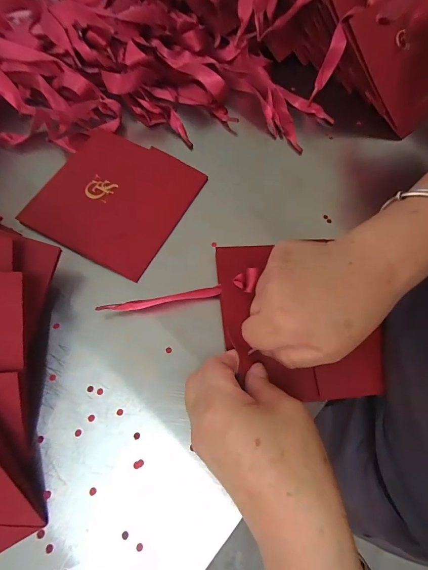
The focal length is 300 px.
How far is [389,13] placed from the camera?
1.092 ft

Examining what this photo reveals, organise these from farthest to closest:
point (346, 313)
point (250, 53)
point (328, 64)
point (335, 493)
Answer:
point (250, 53) > point (328, 64) > point (346, 313) > point (335, 493)

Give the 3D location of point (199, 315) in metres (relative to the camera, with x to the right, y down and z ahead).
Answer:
(-0.014, 0.029, 0.287)

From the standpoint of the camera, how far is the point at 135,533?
207 millimetres

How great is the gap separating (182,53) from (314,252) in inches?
13.31

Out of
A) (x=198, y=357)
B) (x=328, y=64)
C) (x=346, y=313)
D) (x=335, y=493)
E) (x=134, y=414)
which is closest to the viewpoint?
(x=335, y=493)

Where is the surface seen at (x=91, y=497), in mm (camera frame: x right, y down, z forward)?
(-88, 152, 214)

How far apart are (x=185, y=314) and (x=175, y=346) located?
0.104 ft

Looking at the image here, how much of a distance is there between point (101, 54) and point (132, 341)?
1.134 feet

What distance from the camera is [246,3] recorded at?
0.359m

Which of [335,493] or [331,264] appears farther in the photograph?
[331,264]

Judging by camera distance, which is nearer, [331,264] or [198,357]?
[331,264]

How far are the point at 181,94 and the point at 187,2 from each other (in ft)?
0.487

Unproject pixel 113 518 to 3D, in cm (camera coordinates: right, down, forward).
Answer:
(-7.1, 16.3, 21.0)

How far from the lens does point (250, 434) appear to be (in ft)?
0.527

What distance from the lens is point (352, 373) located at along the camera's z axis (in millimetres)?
239

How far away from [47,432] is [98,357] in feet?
0.212

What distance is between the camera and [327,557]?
5.35 inches

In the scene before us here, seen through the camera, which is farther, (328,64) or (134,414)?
(328,64)

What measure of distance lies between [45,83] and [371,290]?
0.414 metres

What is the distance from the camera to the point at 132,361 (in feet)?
0.844

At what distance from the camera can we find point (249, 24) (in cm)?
37.5

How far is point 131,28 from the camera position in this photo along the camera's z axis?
34.9cm
